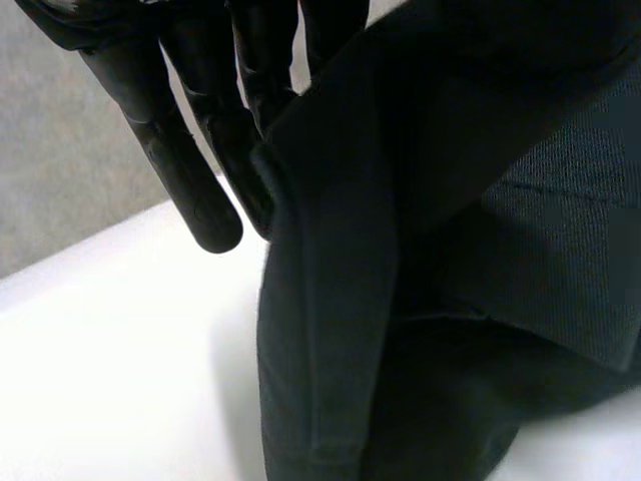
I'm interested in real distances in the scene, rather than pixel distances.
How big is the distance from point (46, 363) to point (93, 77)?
0.403 metres

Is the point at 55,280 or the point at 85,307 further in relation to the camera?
the point at 55,280

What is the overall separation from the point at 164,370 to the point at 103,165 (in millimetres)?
440

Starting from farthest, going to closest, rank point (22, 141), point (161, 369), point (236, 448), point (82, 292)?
1. point (22, 141)
2. point (82, 292)
3. point (161, 369)
4. point (236, 448)

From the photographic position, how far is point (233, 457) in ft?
0.570

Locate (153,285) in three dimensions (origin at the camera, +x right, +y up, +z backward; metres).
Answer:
(-0.152, -0.037, -0.355)

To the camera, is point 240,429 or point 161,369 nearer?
point 240,429

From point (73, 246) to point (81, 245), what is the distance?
0.030 meters

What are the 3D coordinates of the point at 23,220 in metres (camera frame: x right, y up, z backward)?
(-0.428, 0.033, -0.560)

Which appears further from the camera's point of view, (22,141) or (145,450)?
(22,141)

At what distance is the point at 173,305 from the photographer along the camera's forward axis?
0.308 meters

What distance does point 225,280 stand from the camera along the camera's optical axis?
0.315 meters

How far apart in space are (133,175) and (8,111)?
165mm

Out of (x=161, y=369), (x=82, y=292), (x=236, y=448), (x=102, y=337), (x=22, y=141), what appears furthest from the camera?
(x=22, y=141)

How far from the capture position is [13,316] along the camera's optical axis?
1.361ft

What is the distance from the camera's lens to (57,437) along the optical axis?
0.223m

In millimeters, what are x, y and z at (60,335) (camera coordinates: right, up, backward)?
(-223, -78, -333)

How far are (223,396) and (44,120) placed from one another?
0.516m

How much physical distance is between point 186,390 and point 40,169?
0.490 meters

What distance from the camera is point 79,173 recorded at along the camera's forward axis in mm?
564

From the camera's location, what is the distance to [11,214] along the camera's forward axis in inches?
21.71

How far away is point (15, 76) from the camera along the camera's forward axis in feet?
1.637

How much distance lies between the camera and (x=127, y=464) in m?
0.190
